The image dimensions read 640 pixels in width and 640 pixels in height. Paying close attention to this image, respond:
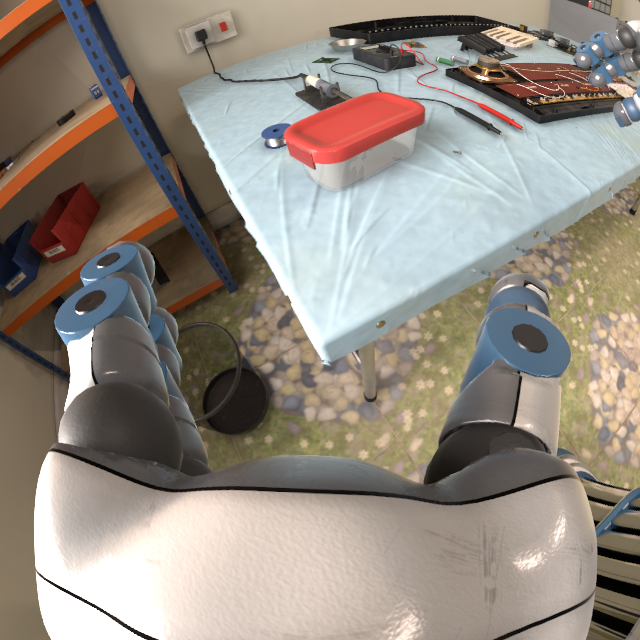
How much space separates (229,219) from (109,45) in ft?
3.01

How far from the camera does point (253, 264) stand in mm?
1247

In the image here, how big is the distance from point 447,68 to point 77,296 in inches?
32.65

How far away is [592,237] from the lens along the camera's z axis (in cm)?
104.6

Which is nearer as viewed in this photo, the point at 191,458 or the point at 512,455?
the point at 512,455

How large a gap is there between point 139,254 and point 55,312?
167.6cm

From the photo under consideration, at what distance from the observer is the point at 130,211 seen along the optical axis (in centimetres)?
85.4

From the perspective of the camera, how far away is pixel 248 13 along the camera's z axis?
0.73 m

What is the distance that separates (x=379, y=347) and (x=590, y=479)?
702mm

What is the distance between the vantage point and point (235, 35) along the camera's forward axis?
0.77 m

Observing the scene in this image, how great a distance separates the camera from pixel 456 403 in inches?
2.76

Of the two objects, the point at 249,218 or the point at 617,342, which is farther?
the point at 617,342

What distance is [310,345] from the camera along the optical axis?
103.1cm

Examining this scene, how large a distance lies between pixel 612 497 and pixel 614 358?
0.71 metres

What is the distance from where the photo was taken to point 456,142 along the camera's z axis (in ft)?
1.25

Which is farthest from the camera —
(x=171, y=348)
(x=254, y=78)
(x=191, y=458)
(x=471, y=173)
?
(x=254, y=78)

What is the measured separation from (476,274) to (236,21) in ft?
3.73

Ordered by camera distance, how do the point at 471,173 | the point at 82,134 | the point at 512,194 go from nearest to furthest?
1. the point at 512,194
2. the point at 471,173
3. the point at 82,134

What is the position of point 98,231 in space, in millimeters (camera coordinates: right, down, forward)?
(-707, -282, 846)

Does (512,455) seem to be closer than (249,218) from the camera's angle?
Yes

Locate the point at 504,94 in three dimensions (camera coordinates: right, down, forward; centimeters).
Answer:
(35.8, -43.8, 45.4)

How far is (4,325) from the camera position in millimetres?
748

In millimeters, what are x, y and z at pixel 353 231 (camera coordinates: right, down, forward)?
(34, -90, 321)
